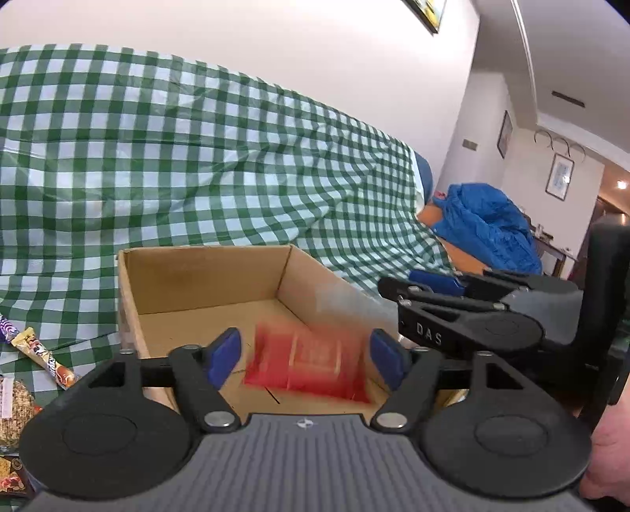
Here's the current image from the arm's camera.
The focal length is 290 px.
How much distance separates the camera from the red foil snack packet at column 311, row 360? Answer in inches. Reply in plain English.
The red foil snack packet at column 311, row 360 appears at a camera distance of 5.9 in.

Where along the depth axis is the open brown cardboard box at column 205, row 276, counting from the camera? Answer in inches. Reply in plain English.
In this image, the depth of the open brown cardboard box at column 205, row 276 is roughly 15.9 in.

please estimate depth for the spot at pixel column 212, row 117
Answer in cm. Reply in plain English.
From where the picture was taken, the spot at pixel column 212, row 117 is about 58.0 cm away.

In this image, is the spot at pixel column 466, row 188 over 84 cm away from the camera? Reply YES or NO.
YES

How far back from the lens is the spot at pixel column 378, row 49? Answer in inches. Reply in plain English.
The spot at pixel column 378, row 49 is at a depth of 39.5 in.

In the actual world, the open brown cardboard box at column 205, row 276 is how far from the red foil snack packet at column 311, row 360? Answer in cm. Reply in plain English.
The direct distance between the open brown cardboard box at column 205, row 276 and the red foil snack packet at column 311, row 360 works out to 29.8 cm.

